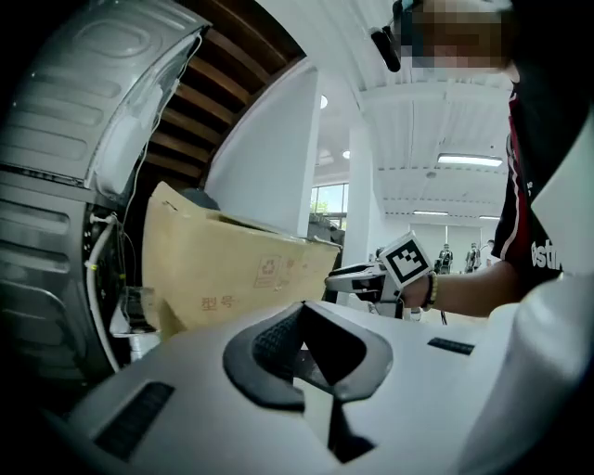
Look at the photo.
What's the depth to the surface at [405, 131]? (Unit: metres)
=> ~1.553 m.
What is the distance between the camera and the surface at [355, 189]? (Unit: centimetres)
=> ~145.6 cm.
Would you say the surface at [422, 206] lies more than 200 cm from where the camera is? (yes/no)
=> Yes.
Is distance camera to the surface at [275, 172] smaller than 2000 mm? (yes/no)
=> Yes.
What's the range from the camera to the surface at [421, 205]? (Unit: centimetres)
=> ~407.0 cm.
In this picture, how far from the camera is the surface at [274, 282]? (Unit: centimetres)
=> ~29.6 cm.
